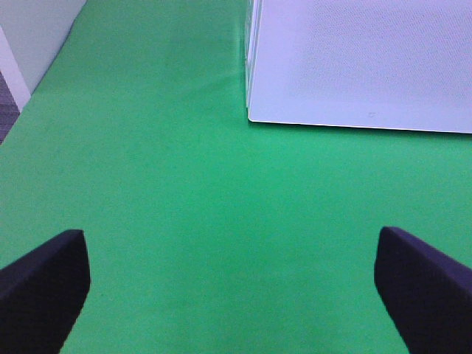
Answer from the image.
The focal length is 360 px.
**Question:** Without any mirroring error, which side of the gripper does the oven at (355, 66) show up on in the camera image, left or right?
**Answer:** Right

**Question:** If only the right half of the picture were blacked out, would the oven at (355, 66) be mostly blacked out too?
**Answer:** Yes

